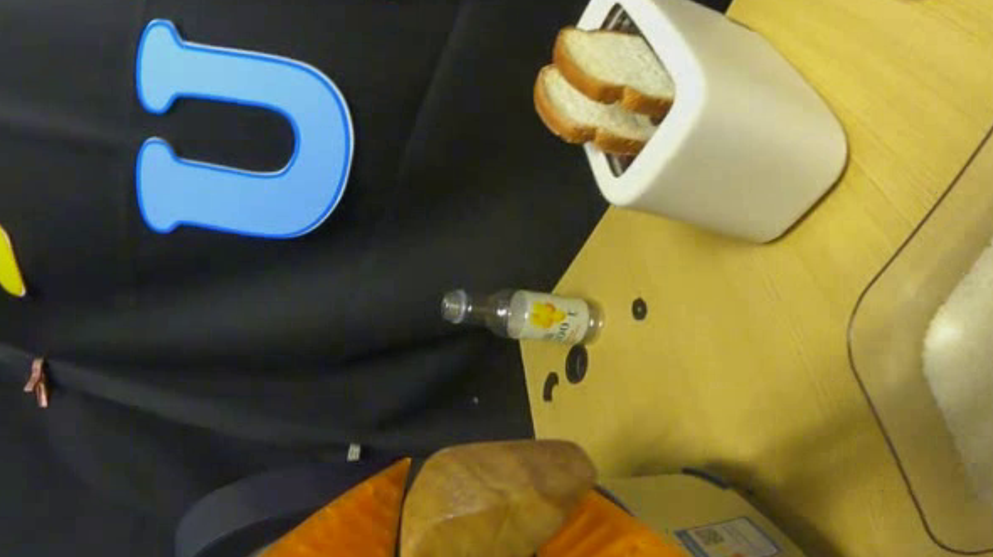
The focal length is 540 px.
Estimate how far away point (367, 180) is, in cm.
67.5
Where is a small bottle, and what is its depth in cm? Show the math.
Location: (524, 313)
Edges: (441, 307), (600, 322)
Span in the image = √((600 - 441)² + (322 - 307)²) = 160 px
Actual span ≈ 19.2 cm
Depth = focal length × actual span / span in the image = 540 × 19.2 / 160 = 64.8 cm
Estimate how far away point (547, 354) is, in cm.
74.6
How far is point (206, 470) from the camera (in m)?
0.780
